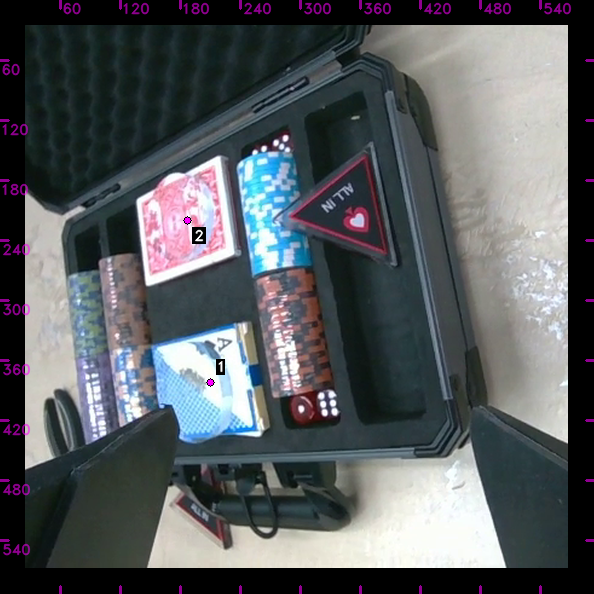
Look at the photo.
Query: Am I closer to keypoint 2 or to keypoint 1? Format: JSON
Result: {"value": "keypoint 1"}
